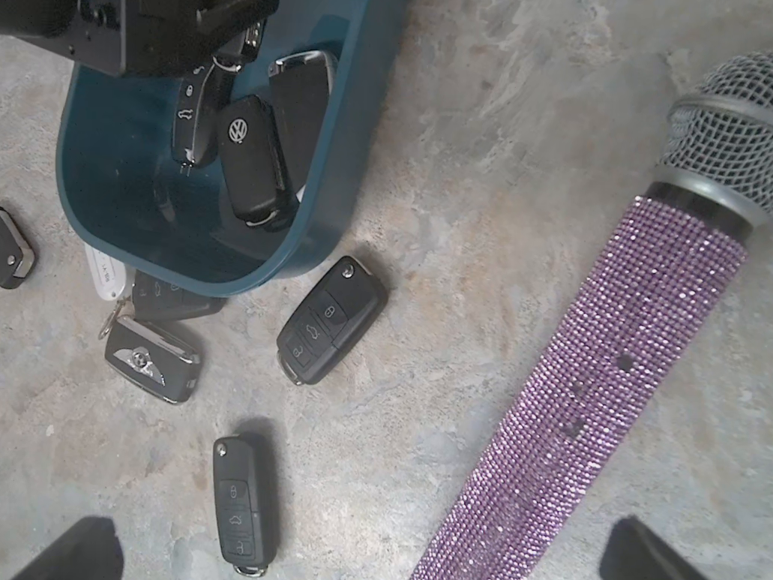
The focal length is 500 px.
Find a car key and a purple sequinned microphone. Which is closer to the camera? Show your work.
Car key: at (329, 323), depth ≈ 25.8 cm
Purple sequinned microphone: at (754, 128), depth ≈ 16.1 cm
Depths: 16.1 < 25.8
Closer to the camera: purple sequinned microphone
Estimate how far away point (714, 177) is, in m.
0.169
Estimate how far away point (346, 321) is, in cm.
25.4
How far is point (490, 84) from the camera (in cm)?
24.8
